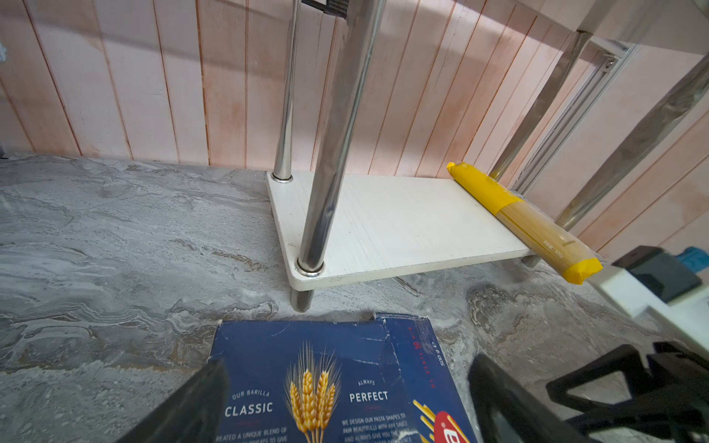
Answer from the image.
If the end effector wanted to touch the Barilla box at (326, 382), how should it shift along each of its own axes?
left 0.015 m, then down 0.078 m, then forward 0.045 m

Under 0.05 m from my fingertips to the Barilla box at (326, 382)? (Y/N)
N

